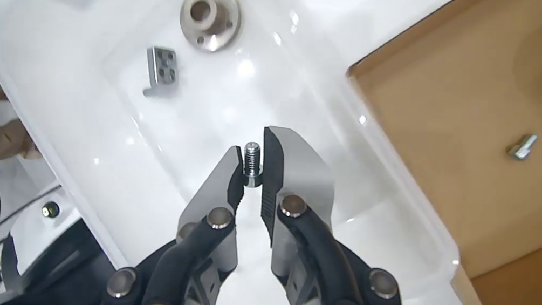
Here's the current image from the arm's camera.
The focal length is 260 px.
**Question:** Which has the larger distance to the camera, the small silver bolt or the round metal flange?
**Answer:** round metal flange

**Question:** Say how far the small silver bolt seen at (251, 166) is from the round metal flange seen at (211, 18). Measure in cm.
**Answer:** 16.7

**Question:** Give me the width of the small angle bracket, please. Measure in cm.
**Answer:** 3.0

